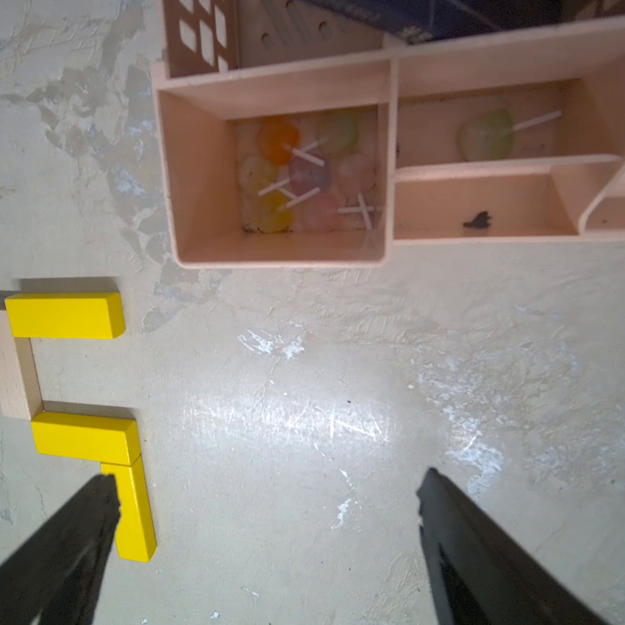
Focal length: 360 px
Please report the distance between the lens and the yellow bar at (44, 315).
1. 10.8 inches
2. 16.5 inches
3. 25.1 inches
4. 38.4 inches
1
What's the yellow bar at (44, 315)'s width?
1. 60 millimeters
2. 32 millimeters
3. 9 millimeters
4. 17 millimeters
2
